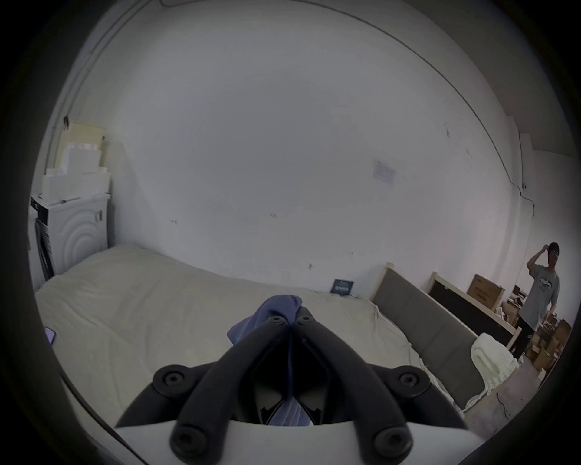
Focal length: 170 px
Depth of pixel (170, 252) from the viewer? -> 39.8 in
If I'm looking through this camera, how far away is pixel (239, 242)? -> 41.7 in
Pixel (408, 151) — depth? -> 40.9 in
